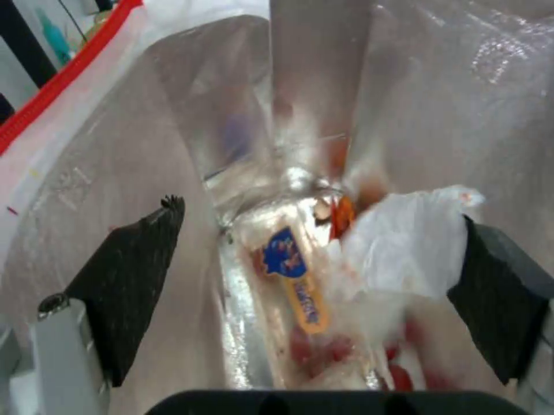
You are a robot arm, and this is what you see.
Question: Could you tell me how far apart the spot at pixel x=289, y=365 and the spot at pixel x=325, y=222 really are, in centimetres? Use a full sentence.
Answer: The direct distance between the spot at pixel x=289, y=365 and the spot at pixel x=325, y=222 works out to 17.0 centimetres.

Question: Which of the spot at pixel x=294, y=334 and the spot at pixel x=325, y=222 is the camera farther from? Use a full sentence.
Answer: Of the spot at pixel x=294, y=334 and the spot at pixel x=325, y=222, the one sitting further away is the spot at pixel x=325, y=222.

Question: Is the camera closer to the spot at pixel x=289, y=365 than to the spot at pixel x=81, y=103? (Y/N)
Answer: N.

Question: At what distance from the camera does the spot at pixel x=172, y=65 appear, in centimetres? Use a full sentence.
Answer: Seen from the camera, the spot at pixel x=172, y=65 lies at a depth of 24.1 centimetres.

